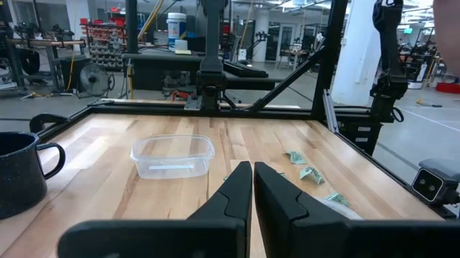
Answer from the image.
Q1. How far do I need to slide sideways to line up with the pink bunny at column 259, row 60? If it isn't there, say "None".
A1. None

Q2. Where in the image can you see a black mug? If it isn't there, say "None".
A2. column 21, row 172

